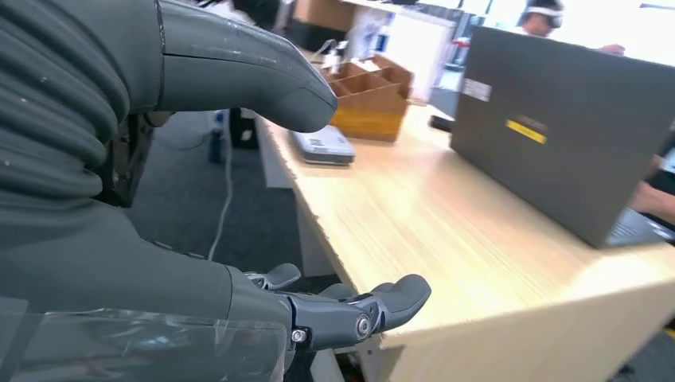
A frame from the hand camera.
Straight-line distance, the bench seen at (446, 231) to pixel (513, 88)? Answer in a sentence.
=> The 3D distance between the bench seen at (446, 231) and pixel (513, 88) comes to 0.299 metres.
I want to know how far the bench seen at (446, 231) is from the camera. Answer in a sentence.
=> The estimated depth of the bench seen at (446, 231) from the camera is 0.450 metres.
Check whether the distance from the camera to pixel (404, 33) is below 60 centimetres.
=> No
